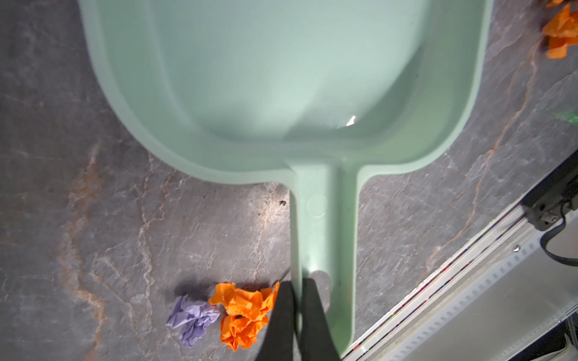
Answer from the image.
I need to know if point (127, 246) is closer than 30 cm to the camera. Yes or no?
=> yes
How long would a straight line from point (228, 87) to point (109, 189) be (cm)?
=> 8.0
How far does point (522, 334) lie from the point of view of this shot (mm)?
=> 427
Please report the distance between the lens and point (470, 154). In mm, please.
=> 160
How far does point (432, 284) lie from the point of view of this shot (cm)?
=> 24.6
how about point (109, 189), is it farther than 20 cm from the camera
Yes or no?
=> no
